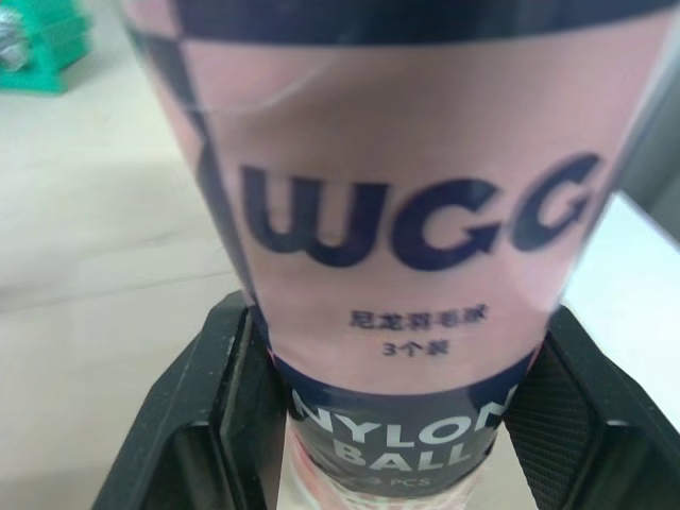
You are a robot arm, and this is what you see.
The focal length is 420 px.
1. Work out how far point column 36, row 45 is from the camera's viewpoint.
264mm
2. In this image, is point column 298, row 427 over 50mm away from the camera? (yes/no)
yes
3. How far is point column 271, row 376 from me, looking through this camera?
69mm
